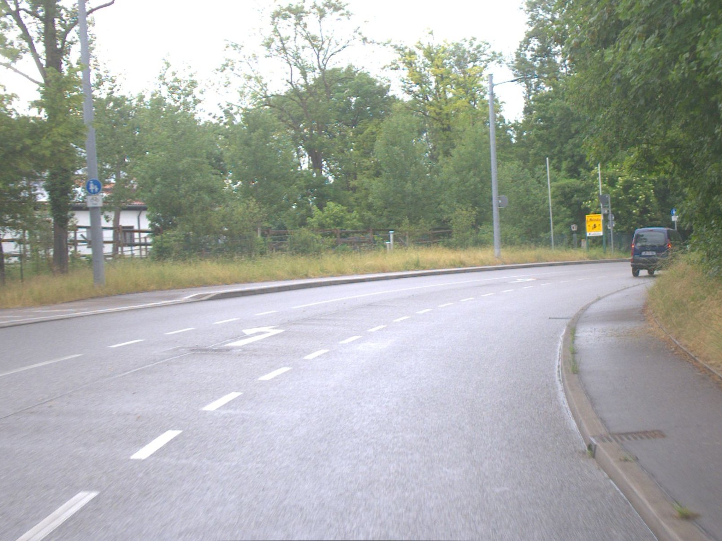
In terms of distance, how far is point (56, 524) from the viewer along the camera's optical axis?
26.6 feet

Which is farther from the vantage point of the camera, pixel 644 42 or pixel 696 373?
pixel 644 42

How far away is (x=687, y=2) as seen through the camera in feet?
55.7

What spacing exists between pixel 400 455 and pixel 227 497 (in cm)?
214

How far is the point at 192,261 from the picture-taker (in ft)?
169

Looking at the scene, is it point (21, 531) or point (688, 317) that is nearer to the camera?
point (21, 531)

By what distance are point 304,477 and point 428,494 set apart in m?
1.00

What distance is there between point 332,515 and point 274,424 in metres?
4.02

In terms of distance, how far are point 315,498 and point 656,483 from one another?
6.58ft

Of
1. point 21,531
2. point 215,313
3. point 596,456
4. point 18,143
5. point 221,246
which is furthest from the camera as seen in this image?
point 221,246

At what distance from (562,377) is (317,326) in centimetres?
885

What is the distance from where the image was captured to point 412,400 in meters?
14.6

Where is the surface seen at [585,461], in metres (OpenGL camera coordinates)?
(1.57, -1.33, -10.82)

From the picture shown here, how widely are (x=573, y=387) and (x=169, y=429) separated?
5.28 meters

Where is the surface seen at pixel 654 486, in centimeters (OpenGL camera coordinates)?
(171, -125, -903)

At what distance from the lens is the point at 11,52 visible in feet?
121

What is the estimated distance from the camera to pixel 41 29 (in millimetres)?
42994

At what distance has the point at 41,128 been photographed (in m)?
36.5

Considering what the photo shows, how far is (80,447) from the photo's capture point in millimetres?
11000

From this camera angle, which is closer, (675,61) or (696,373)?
(696,373)

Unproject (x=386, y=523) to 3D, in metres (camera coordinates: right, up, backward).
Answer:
(0.14, -1.34, -8.28)

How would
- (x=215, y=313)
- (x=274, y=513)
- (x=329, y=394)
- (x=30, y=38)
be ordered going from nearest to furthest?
(x=274, y=513) < (x=329, y=394) < (x=215, y=313) < (x=30, y=38)

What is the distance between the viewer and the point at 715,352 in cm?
1637
